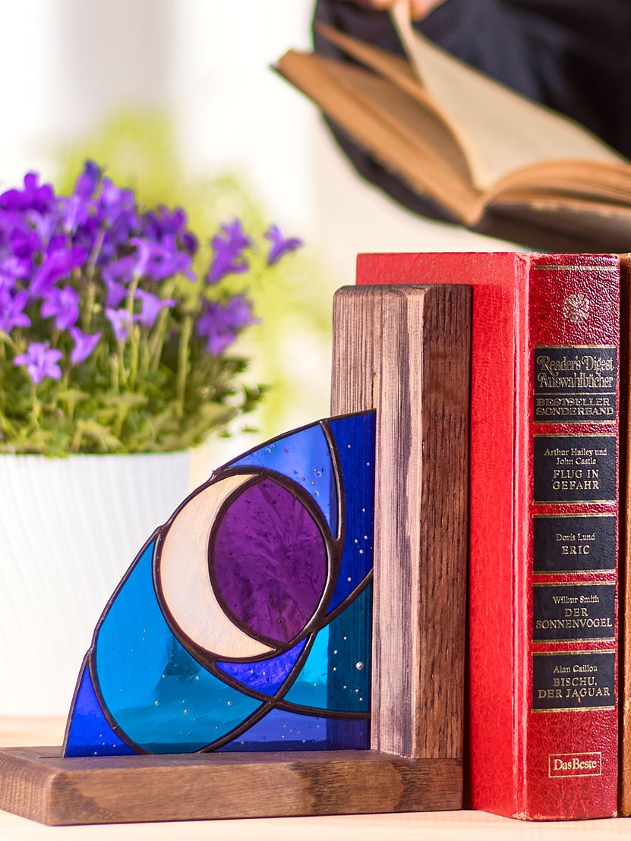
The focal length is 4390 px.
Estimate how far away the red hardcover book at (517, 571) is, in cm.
152.0
